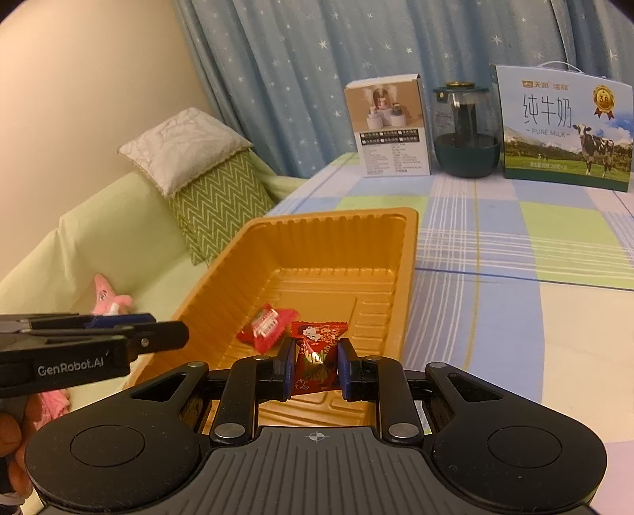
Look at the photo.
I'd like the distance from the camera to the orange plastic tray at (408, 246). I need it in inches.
approximately 10.0 inches

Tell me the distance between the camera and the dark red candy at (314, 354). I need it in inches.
approximately 5.2 inches

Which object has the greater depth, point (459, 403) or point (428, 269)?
point (428, 269)

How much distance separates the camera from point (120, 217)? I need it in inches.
approximately 39.5 inches

